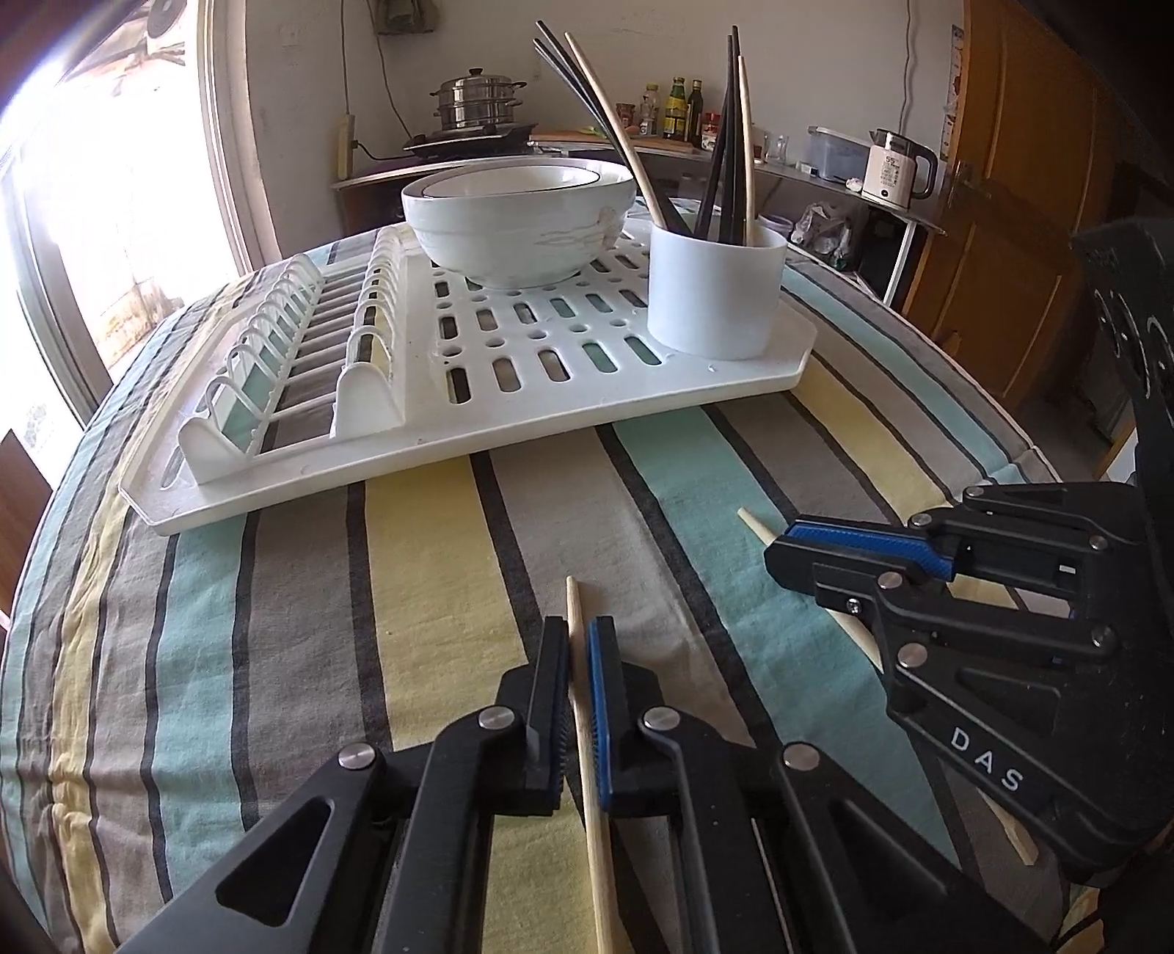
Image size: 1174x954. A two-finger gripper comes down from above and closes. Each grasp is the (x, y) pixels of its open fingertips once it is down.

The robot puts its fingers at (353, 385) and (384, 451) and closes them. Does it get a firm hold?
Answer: Yes

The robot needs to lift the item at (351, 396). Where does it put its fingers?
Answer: [[322, 432], [411, 401]]

